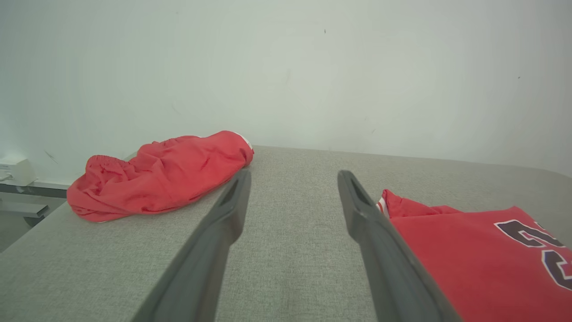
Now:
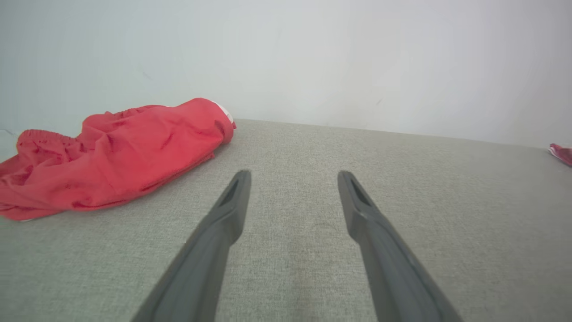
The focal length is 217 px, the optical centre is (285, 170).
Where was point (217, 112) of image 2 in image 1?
[241, 141]
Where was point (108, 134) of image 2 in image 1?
[161, 159]
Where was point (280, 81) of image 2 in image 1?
[288, 113]
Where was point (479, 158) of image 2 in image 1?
[457, 176]
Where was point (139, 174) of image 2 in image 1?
[187, 188]
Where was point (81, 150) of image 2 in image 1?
[136, 171]
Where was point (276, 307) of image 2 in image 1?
[288, 278]
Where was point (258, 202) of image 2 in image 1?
[273, 209]
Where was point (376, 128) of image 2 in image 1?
[373, 151]
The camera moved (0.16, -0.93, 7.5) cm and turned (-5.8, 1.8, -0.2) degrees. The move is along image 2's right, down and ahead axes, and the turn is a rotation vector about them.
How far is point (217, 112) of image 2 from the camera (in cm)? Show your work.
Same point in image 1: (241, 141)
Lens distortion: small
Without the rotation = (241, 141) rotated by (5.8, -1.8, 0.2) degrees = (233, 118)
Parallax in x = 233 − 217 = 16 px
Pixels from centre = 233 − 285 = -52 px
Depth = (focal length × move right − pixels from centre × move ahead) ÷ parallax = (217 × 0.16 − (-52) × 7.5) ÷ 16 = (34.72 − (-390)) ÷ 16 = 424.72 ÷ 16 = 26.5 cm
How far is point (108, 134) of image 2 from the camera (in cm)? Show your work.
Same point in image 1: (161, 159)
Lens distortion: too large to triangulate
Depth by eye ≈ 23.1 cm
